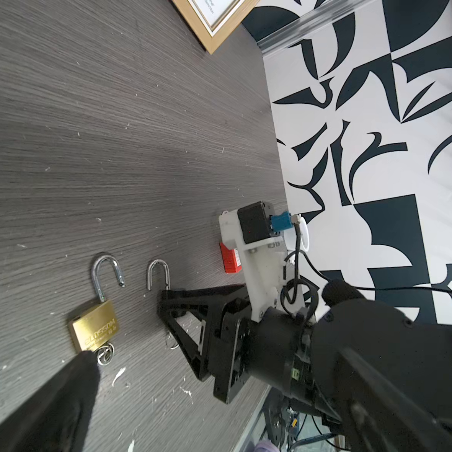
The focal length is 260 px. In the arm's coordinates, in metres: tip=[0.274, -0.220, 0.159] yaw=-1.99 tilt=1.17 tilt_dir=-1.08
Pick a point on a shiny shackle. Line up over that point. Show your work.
Shiny shackle: pixel (103, 257)
Spot straight below the gripper: (29, 348)
Gap right in the image ≈ 0.040 m
Gap up in the image ≈ 0.064 m
Image right, in the arm's axes = (cos(yaw), sin(yaw)) = (cos(-1.99), sin(-1.99)) = (-0.407, -0.913)
Image up, in the arm's axes = (-sin(yaw), cos(yaw)) = (0.913, -0.407)
Move = gap right × image right + gap up × image up = 0.040 × (-0.407, -0.913) + 0.064 × (0.913, -0.407) = (0.042, -0.063) m
Target = tip + move = (0.274, -0.220) + (0.042, -0.063) = (0.316, -0.283) m
Distance to move = √(0.042² + (-0.063)²) = 0.076 m
Lined up before moving (within 0.02 m)? 0.076 ≥ 0.02, so no
